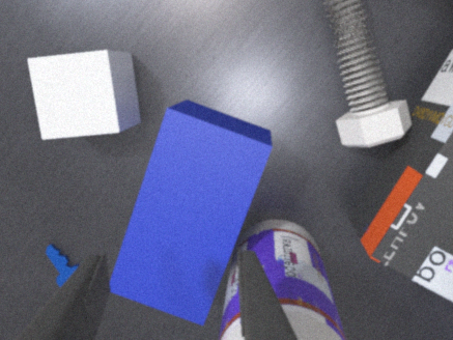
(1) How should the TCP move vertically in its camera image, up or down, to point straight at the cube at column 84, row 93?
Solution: up
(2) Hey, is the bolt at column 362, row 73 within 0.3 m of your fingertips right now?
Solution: Yep
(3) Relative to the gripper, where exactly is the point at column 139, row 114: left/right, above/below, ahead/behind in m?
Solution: left 0.029, then up 0.016, then forward 0.118
